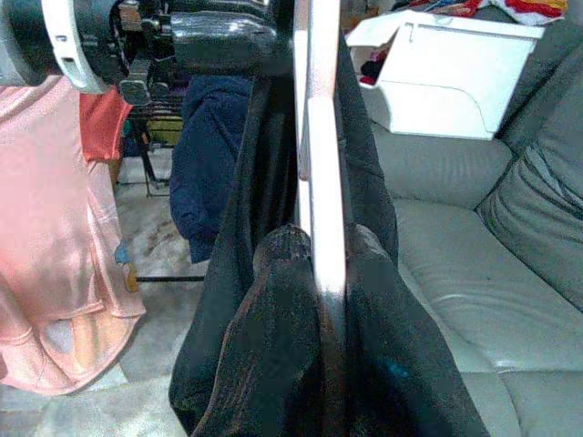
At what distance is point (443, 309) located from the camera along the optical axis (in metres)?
0.655

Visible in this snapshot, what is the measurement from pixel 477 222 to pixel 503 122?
353mm

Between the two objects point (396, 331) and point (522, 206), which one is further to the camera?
point (522, 206)

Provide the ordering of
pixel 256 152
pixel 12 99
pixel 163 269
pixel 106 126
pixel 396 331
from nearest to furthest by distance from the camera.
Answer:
pixel 396 331
pixel 256 152
pixel 12 99
pixel 106 126
pixel 163 269

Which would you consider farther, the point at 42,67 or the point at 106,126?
the point at 106,126

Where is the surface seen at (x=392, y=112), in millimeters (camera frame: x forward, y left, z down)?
(1001, -275, -288)

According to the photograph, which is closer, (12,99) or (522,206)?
(12,99)

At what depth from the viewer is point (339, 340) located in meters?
0.068

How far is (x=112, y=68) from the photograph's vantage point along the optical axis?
177mm

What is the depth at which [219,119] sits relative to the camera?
66.0 cm

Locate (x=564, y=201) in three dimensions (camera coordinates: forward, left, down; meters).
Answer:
(0.774, -0.582, -0.033)

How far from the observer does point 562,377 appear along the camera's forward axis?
21.82 inches

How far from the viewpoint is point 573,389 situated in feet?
1.760

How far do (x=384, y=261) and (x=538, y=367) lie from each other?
0.649 metres

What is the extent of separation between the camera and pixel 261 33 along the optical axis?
6.61 inches

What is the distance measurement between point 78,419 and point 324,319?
104.1 cm

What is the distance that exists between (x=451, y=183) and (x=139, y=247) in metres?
1.158

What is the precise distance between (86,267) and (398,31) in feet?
3.099

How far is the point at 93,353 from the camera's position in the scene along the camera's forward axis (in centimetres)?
85.6

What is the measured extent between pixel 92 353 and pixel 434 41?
114.5 centimetres

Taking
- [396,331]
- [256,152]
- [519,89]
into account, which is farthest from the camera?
[519,89]

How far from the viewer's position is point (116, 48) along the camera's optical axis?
0.170 meters

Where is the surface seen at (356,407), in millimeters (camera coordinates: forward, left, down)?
(64, -11, 34)
